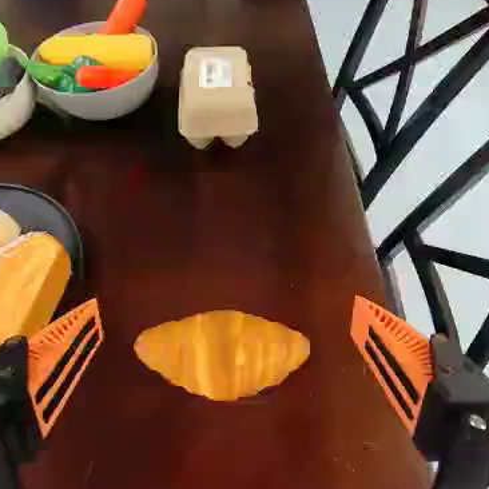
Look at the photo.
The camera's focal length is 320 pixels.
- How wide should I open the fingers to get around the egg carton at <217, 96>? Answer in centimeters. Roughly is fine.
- 9cm
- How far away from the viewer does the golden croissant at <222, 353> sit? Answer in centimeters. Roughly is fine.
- 24cm
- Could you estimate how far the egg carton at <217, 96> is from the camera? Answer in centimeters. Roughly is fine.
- 38cm
